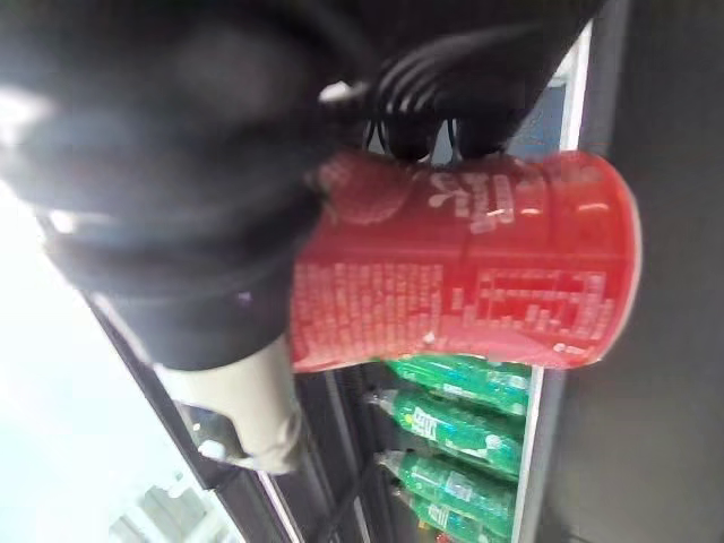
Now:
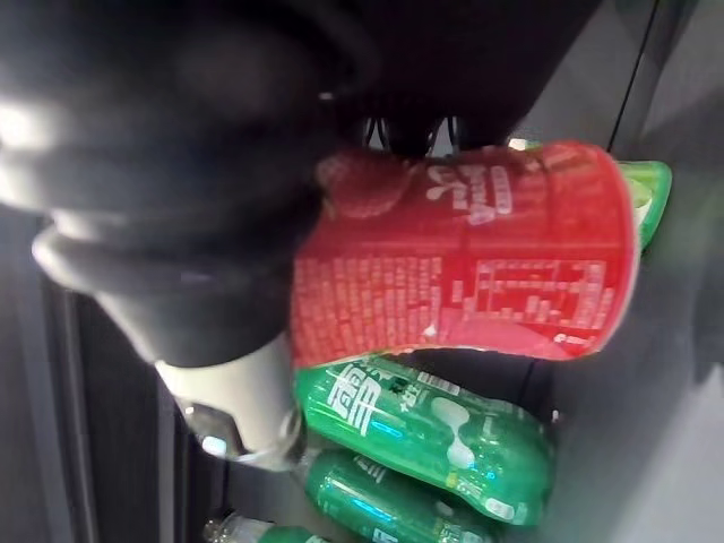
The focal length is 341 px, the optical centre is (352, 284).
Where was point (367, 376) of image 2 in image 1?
hidden
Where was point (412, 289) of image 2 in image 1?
moved
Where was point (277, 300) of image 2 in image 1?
on the gripper
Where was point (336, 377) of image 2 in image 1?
hidden
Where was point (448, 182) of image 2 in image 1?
moved
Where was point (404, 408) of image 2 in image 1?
hidden
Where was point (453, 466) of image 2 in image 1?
hidden
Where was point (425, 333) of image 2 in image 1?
moved
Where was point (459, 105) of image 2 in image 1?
on the gripper
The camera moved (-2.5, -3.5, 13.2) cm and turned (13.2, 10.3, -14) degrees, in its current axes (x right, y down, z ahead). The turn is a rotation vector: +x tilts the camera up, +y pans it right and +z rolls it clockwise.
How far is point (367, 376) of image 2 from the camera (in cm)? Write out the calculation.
In image 1: hidden, so can't triangulate
Depth ≈ 23.6 cm
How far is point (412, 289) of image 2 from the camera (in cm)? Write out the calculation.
In image 1: it moved, so can't triangulate
Depth ≈ 7.8 cm
